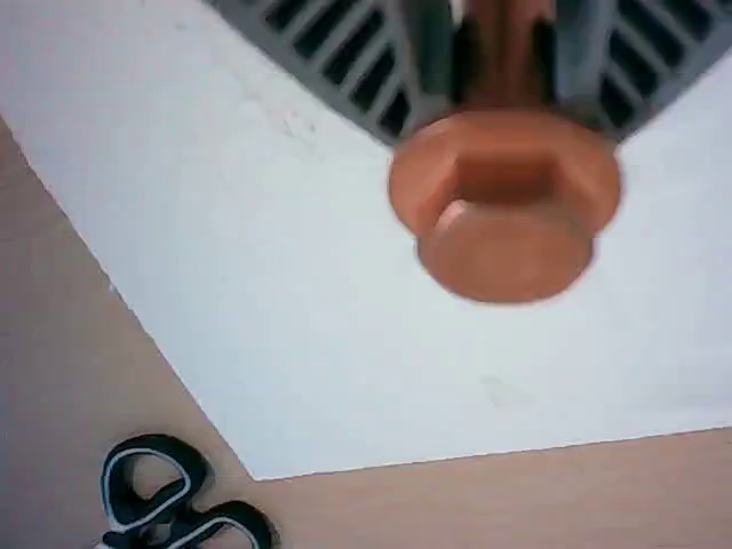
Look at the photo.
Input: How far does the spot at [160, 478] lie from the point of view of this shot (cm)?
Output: I'd estimate 20.7 cm.
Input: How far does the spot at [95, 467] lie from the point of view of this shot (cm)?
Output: I'd estimate 20.5 cm.
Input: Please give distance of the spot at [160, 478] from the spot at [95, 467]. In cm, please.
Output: About 2.6 cm.
